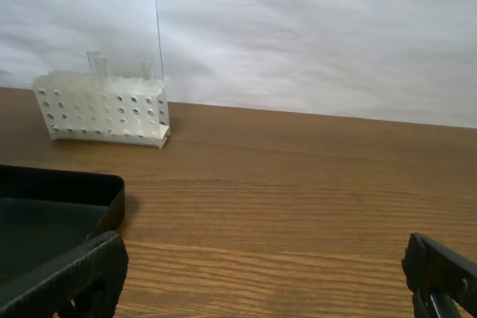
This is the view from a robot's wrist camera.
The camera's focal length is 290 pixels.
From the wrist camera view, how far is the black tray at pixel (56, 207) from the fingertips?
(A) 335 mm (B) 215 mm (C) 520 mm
(A) 335 mm
